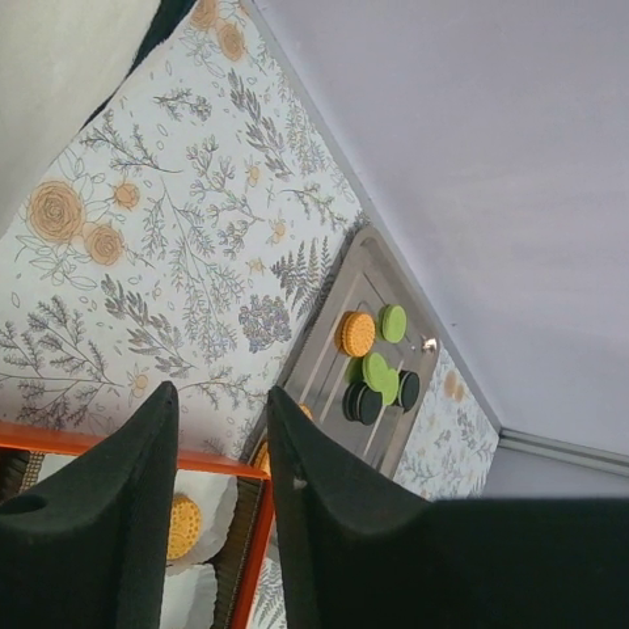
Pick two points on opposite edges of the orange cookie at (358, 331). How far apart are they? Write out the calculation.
Real size ≈ 4.6 cm
Endpoints: (358, 312), (358, 355)
Size in pixels = 355 - 312 = 43 px
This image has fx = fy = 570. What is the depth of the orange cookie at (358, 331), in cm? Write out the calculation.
Depth = focal length · real size / size in pixels = 570 · 4.6 / 43 = 61.0 cm
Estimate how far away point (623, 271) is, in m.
0.548
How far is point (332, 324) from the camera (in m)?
0.584
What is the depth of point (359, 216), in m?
0.605
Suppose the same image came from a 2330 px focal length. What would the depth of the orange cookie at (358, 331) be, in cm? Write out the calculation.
Depth = focal length · real size / size in pixels = 2330 · 4.6 / 43 = 249.3 cm
